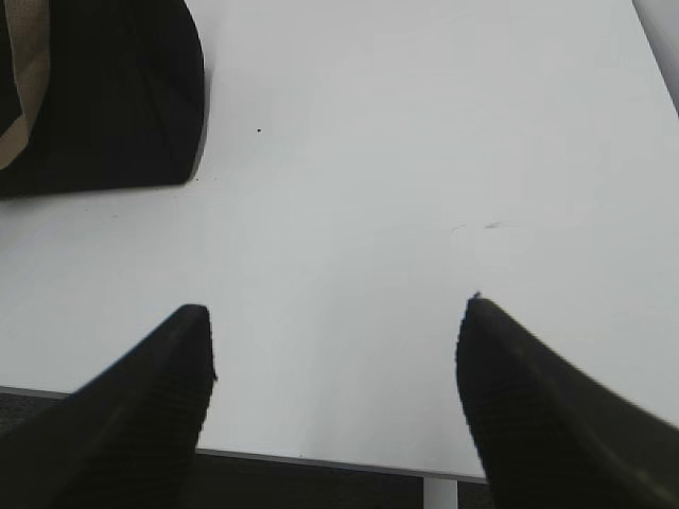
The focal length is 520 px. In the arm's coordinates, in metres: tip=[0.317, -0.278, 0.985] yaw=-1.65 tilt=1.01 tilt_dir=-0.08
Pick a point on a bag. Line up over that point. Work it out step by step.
Bag: pixel (107, 95)
Spot straight below the gripper: (335, 486)
Gap right in the picture: about -0.154 m
Gap up in the picture: about 0.240 m
Picture right, in the arm's axes = (cos(yaw), sin(yaw)) = (cos(-1.65), sin(-1.65)) = (-0.079, -0.997)
Picture up, in the arm's axes = (-sin(yaw), cos(yaw)) = (0.997, -0.079)
Move = gap right * picture right + gap up * picture up = -0.154 * (-0.079, -0.997) + 0.240 * (0.997, -0.079) = (0.251, 0.135) m
Target = tip + move = (0.317, -0.278) + (0.251, 0.135) = (0.568, -0.143) m
Distance to move = sqrt(0.251^2 + 0.135^2) = 0.285 m
Lined up to begin with (within 0.02 m)? 0.285 >= 0.02, so no
